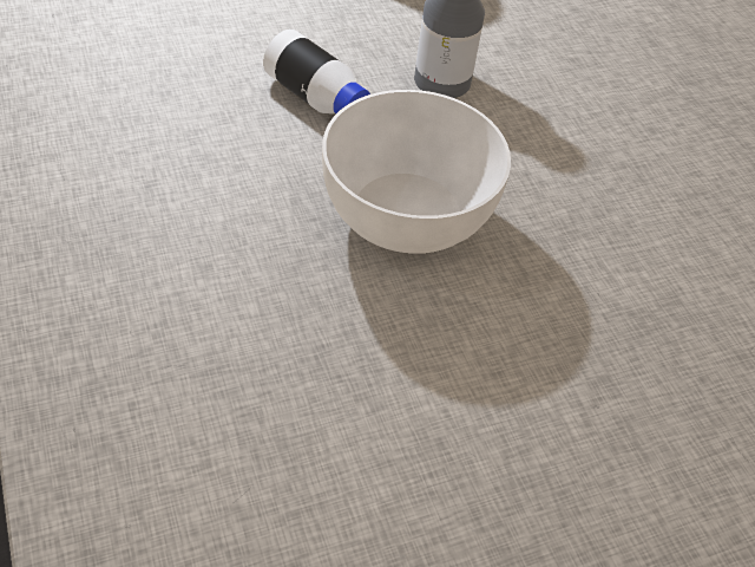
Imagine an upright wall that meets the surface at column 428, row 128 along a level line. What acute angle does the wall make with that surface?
16 degrees
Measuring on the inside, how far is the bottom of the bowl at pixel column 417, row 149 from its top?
6.0 cm
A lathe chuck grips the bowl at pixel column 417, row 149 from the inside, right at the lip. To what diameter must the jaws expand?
12.7 cm
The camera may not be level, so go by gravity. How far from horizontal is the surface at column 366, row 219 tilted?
85 degrees
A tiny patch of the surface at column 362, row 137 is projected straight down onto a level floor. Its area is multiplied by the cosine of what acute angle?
70 degrees
